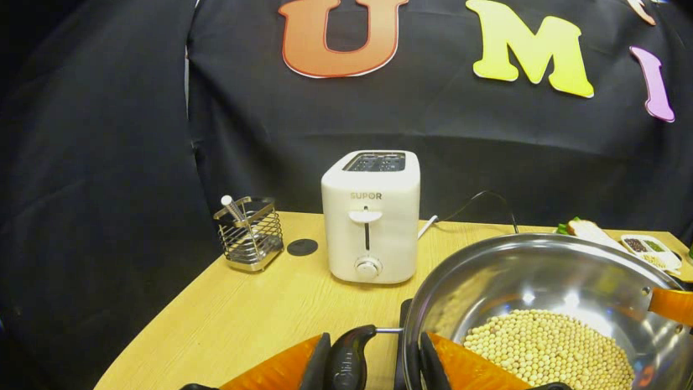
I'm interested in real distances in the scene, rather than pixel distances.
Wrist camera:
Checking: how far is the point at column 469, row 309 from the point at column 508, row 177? roughly 52.8 cm
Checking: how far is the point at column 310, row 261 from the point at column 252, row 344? roughly 20.3 cm
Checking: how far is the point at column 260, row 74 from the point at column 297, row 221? roughly 44.3 cm
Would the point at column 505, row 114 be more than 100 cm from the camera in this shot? nope
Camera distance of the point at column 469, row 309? That's 20.0 cm.
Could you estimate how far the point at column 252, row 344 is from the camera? Somewhere near 25.3 cm.
